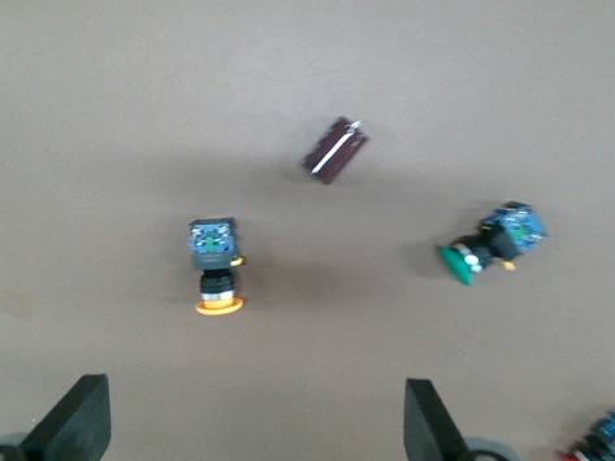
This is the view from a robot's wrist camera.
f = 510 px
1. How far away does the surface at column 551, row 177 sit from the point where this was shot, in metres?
About 0.427 metres.
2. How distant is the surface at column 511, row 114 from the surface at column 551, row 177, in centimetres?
roughly 6.4 centimetres
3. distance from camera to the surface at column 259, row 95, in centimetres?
41.4 centimetres or so.
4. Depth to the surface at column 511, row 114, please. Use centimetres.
I'd say 41.6 centimetres.
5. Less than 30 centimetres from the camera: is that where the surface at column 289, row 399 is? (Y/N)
N.
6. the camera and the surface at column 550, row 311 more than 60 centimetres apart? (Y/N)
N.
